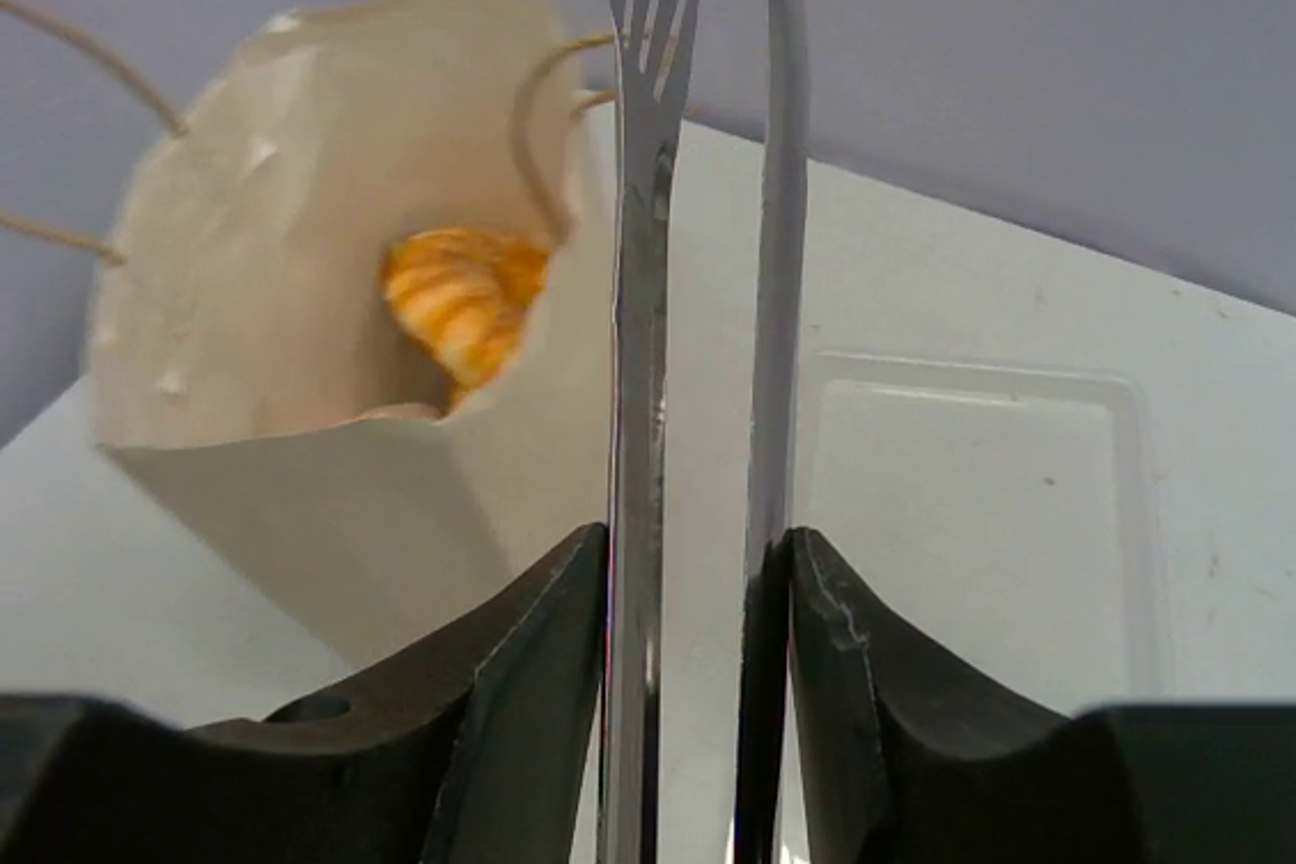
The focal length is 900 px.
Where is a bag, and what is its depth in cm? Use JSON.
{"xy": [246, 344], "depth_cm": 43.0}
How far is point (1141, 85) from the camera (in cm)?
59.1
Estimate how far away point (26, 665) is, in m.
0.587
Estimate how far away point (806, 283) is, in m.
0.714
